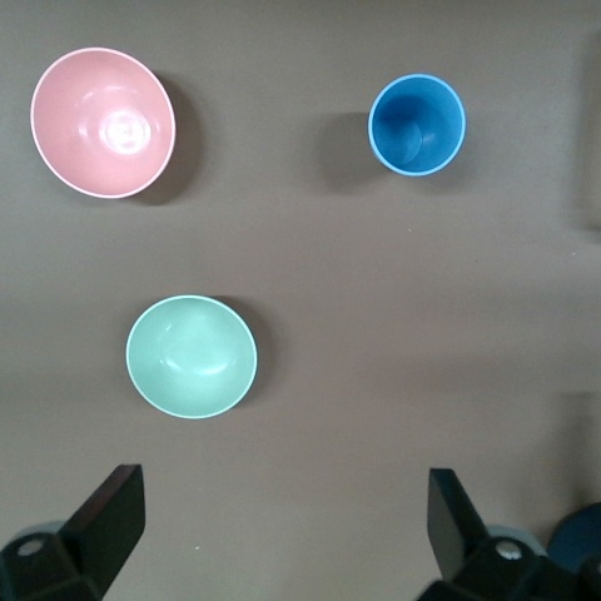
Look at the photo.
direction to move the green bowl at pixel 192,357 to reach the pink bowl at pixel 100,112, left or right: left
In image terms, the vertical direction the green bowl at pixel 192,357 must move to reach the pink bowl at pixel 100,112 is up.
